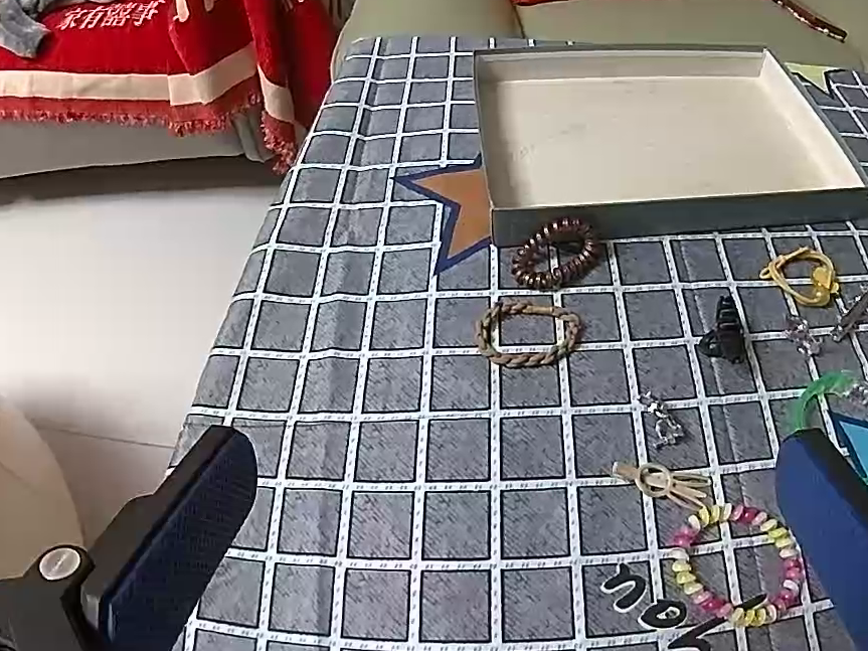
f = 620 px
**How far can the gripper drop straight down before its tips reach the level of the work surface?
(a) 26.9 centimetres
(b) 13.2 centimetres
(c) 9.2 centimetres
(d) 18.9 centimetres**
d

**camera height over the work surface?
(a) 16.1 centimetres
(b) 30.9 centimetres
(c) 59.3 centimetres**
b

